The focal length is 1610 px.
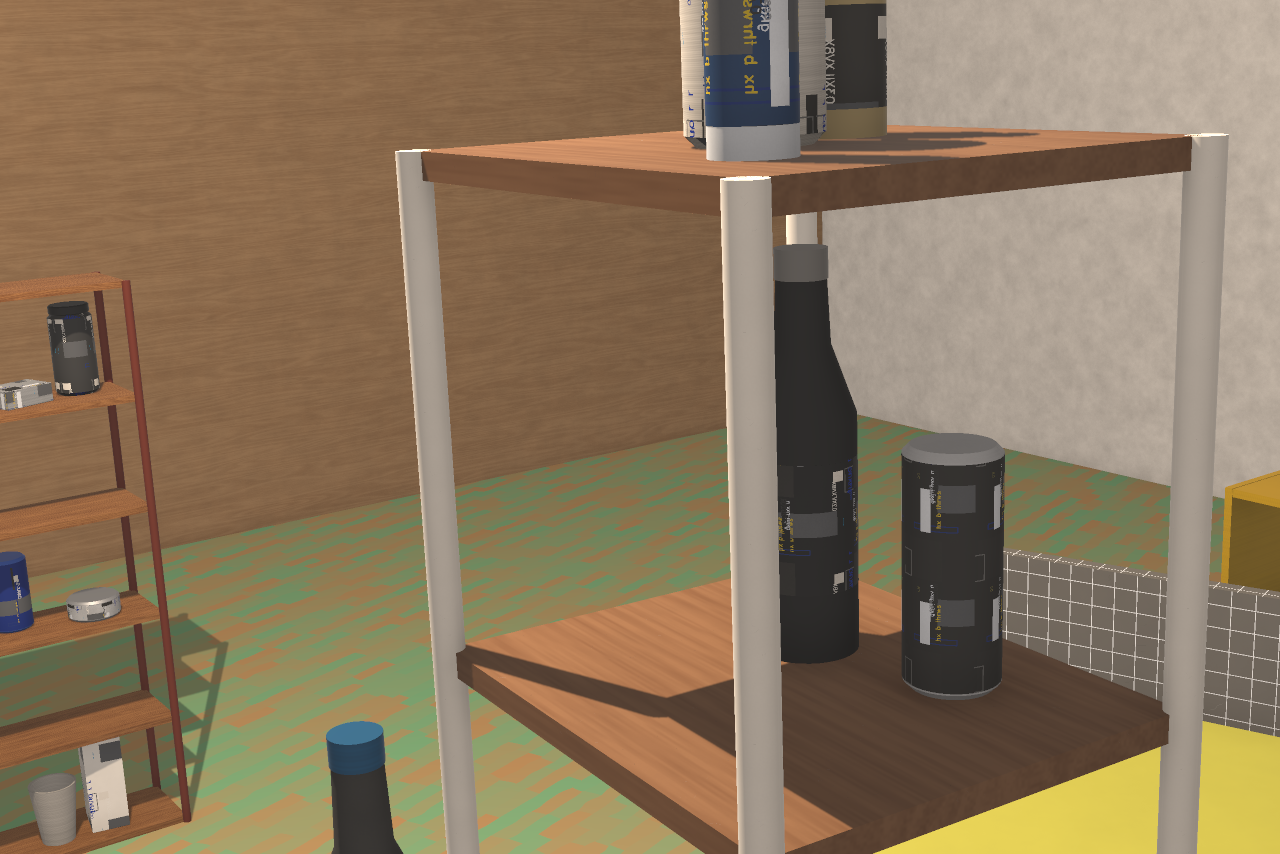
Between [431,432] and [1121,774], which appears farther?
[1121,774]

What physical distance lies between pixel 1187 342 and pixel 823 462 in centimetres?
20.3

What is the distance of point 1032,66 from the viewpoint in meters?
4.716

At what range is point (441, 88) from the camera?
4625mm

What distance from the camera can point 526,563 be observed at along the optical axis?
4116mm

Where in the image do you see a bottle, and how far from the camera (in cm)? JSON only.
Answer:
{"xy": [813, 467], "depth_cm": 87.8}

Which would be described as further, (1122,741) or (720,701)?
(720,701)

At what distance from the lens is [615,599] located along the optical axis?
3822 mm

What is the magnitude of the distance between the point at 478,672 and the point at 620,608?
121 mm

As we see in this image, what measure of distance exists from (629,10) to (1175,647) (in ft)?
14.393

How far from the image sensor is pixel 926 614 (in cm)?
83.9

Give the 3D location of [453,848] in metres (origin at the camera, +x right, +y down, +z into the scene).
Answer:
(-0.113, 0.255, 0.971)

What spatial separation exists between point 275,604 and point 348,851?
123.06 inches

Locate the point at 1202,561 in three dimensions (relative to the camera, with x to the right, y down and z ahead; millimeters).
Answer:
(278, 67, 796)

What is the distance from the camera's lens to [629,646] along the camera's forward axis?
94.2cm

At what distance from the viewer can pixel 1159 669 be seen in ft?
5.084

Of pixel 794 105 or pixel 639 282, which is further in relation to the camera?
pixel 639 282

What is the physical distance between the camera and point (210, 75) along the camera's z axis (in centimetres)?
422.4
